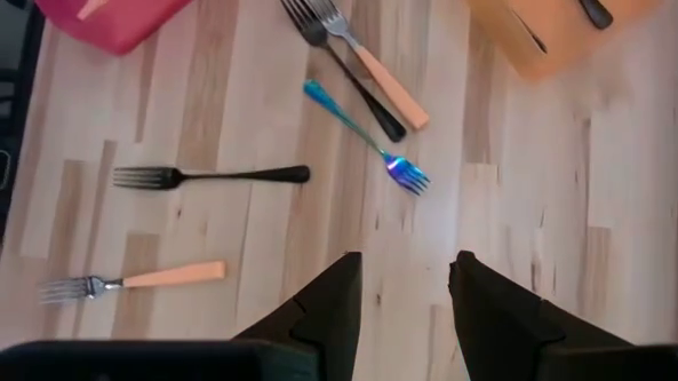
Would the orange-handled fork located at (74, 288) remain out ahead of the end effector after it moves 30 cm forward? no
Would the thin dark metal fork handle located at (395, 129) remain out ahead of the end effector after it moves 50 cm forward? no
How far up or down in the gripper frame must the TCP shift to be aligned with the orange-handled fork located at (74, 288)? down by 16.7 cm
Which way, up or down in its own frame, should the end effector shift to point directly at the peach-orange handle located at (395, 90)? up
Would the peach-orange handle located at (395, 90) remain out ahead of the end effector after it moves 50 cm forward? no
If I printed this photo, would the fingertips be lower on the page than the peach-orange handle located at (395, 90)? yes
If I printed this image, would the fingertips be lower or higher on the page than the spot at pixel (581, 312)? higher
